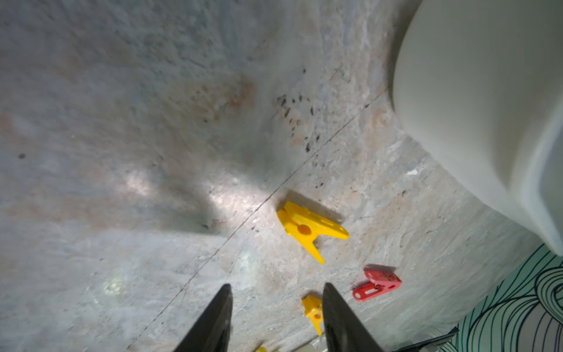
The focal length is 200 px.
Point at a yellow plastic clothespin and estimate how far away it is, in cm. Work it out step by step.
Pixel: (303, 224)
Edge pixels: (298, 241), (320, 216)
Size in pixels = √((320 − 298)² + (241 − 216)²) = 33 px
Actual size ≈ 1.9 cm
Distance = focal length × actual size ÷ size in pixels = 200 × 1.9 ÷ 33 = 11.5 cm
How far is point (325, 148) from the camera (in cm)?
11.1
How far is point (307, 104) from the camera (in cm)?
9.6
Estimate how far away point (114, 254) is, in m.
0.096
